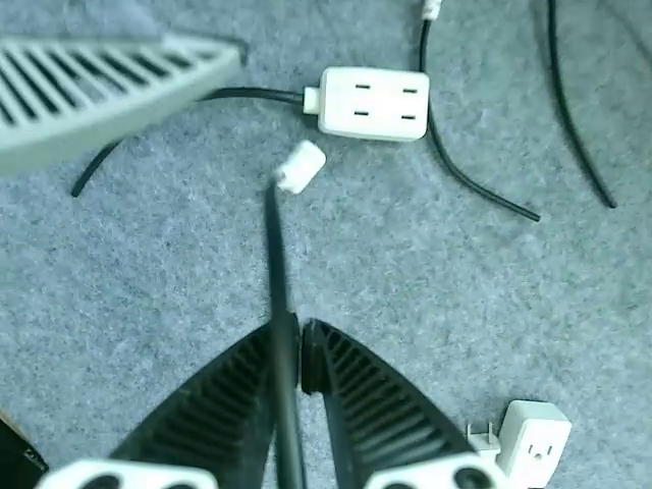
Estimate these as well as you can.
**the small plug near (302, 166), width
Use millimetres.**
15 mm

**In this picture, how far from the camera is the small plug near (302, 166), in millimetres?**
217 mm

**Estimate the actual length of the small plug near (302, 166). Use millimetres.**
27 mm

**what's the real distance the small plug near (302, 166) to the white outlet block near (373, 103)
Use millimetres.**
44 mm

